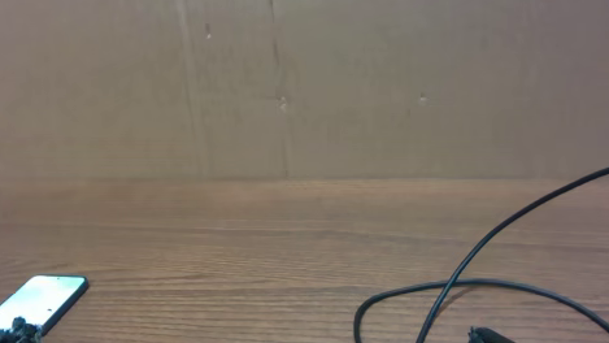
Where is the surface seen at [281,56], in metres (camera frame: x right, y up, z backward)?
(-0.034, 0.161, -0.599)

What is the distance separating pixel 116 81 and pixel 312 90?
32.0 centimetres

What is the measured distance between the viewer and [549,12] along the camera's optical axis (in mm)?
525

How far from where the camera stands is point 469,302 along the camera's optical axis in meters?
0.373

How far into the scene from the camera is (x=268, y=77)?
24.15 inches

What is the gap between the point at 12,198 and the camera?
68.5 centimetres

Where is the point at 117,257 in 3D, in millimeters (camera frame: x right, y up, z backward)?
(-223, -103, -479)

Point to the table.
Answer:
[238,247]

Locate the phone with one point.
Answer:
(31, 305)

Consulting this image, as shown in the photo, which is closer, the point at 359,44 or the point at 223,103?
the point at 359,44

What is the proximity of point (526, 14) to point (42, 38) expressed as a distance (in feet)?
2.298

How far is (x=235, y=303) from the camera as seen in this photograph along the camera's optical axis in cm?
39.0

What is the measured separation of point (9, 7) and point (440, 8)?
2.153 ft

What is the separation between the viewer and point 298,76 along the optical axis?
605 millimetres

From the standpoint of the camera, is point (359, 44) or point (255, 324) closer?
point (255, 324)

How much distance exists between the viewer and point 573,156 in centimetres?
57.6

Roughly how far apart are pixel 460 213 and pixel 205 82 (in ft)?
1.305

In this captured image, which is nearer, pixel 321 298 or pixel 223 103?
pixel 321 298

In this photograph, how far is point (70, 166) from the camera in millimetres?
739

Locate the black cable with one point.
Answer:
(456, 279)
